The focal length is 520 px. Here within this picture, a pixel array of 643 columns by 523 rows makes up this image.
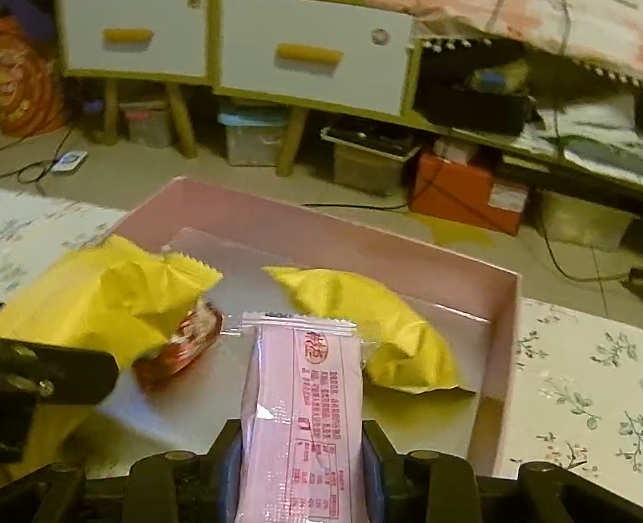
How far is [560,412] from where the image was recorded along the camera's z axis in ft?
0.96

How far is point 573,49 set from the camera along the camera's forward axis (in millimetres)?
802

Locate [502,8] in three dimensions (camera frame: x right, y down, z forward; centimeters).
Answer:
(32.3, -45.7, 82.5)

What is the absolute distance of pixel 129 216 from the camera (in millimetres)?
332

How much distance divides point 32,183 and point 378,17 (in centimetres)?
82.2

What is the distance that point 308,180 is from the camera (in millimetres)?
1133

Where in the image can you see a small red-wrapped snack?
[180, 349]

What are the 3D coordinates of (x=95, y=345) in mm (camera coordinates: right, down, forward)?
(-77, 28, 165)

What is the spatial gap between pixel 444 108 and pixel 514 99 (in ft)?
0.43

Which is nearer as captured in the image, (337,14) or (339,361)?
(339,361)

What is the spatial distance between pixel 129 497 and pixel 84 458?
0.19 m

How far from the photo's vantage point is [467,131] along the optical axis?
0.94 meters

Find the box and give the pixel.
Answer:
(499, 360)

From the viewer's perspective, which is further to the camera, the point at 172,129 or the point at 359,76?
the point at 172,129

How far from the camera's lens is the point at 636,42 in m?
0.80

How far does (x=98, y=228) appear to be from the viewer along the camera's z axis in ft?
1.32

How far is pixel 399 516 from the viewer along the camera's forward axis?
9.4 cm

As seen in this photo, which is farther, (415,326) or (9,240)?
(9,240)

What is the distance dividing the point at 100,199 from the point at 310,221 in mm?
816

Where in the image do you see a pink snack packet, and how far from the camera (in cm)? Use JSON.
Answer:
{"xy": [305, 417], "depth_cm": 13.0}
